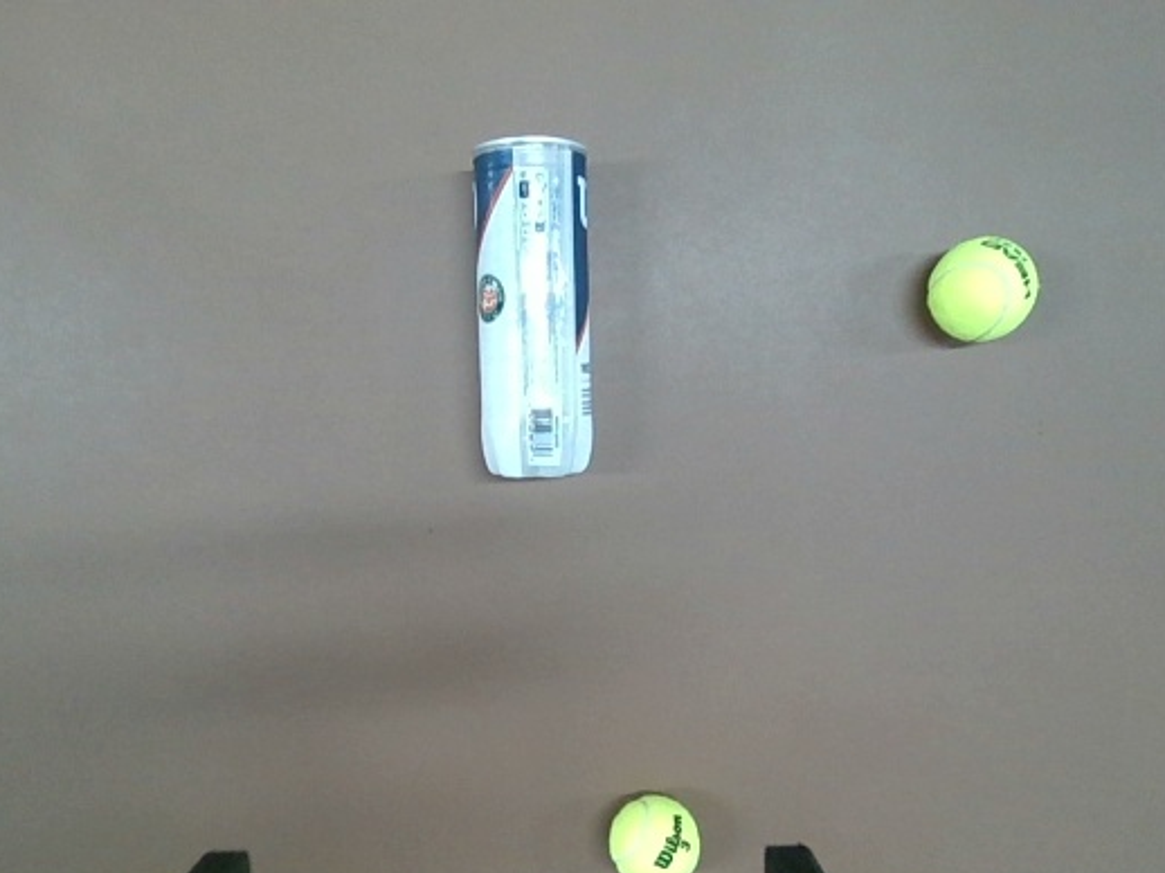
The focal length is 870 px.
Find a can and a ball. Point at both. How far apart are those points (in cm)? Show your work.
Can: pixel (529, 181), depth ≈ 53.2 cm
Ball: pixel (983, 282), depth ≈ 55.2 cm
Difference across the image ≈ 29.4 cm
Depth difference = 55.2 - 53.2 = 2.0 cm
Total distance = sqrt(difference across the image^2 + depth difference^2) = sqrt(29.4^2 + 2.0^2) = 29.5 cm
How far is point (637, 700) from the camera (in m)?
0.67
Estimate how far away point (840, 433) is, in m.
0.63
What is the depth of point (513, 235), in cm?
54.1
